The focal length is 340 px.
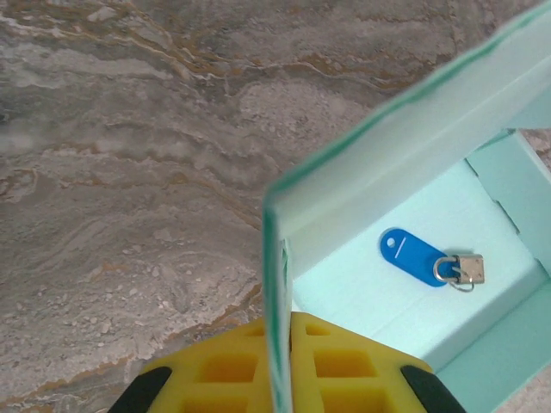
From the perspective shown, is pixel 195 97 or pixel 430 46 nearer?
pixel 195 97

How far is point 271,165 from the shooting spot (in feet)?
0.692

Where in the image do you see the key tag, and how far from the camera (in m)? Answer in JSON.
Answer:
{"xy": [416, 255], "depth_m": 0.210}

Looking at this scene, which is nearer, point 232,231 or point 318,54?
point 232,231

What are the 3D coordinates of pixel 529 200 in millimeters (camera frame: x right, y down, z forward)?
(152, -4, 203)

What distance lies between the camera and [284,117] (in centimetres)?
21.7

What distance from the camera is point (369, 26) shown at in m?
0.237

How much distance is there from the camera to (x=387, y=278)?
20.8cm

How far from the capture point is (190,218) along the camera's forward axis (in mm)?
198

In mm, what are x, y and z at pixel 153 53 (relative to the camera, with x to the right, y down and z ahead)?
(-79, -96, 210)

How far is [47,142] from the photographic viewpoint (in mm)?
192

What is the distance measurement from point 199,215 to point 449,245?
0.525ft

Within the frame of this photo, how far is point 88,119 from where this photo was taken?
19.7 centimetres

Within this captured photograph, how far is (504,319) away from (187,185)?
21.8cm

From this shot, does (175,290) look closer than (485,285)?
Yes

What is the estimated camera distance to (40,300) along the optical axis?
179 mm

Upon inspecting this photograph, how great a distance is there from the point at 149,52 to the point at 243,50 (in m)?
0.059

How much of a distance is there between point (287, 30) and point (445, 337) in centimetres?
22.4

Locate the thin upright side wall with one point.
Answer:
(276,283)
